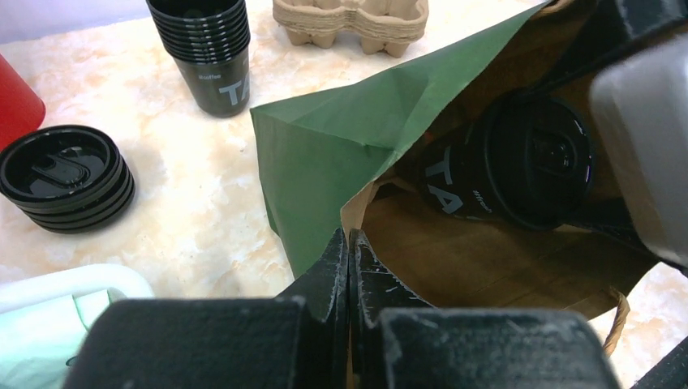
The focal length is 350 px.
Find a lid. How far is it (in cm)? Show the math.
Location: (538, 143)
Opposite edges: (534, 101), (547, 228)
Apparent span = √((547 - 534)² + (228 - 101)²) = 128 px
Real span ≈ 7.3 cm
Depth = focal length × real span / apparent span = 350 × 7.3 / 128 = 20.0 cm
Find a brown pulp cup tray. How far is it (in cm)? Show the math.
Location: (388, 22)
Opposite edges: (285, 28), (424, 28)
Apparent span = 424 - 285 = 139 px
Real span ≈ 19.0 cm
Depth = focal length × real span / apparent span = 350 × 19.0 / 139 = 47.8 cm
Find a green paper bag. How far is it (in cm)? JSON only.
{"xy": [335, 134], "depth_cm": 15.0}
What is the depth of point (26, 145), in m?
0.308
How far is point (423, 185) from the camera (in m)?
0.274
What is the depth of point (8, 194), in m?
0.280
